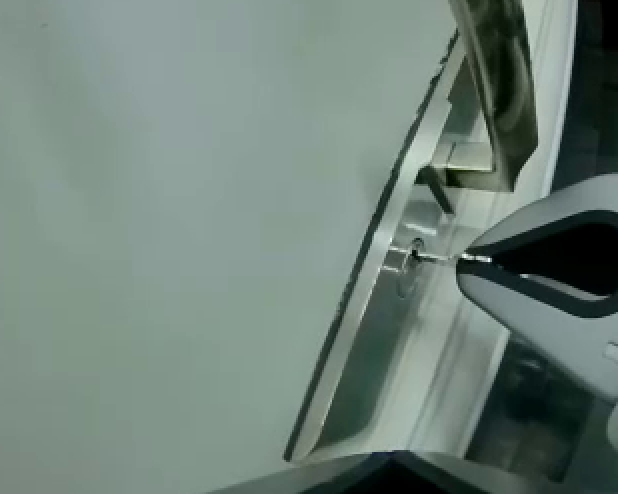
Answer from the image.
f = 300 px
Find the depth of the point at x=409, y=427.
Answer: Approximately 18.7 centimeters.
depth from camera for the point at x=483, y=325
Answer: It's 22.3 centimeters away.
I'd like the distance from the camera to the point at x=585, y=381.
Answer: Somewhere near 7.4 centimeters.
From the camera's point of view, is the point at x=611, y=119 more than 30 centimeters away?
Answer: yes
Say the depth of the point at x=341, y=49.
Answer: The camera is 12.7 centimeters from the point at x=341, y=49.
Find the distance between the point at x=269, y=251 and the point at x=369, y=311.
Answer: Roughly 6.4 centimeters in a straight line.
